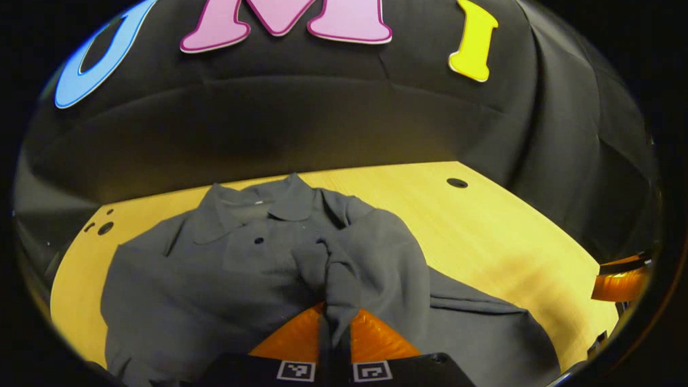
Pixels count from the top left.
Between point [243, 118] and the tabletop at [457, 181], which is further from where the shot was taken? The tabletop at [457, 181].
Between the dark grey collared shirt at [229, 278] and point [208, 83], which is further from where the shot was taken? Point [208, 83].
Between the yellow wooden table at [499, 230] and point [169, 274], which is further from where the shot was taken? The yellow wooden table at [499, 230].
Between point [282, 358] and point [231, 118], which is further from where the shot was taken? Point [231, 118].
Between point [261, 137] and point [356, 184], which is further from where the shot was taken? Point [356, 184].
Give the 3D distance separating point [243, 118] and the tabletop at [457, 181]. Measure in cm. 48.9 centimetres.
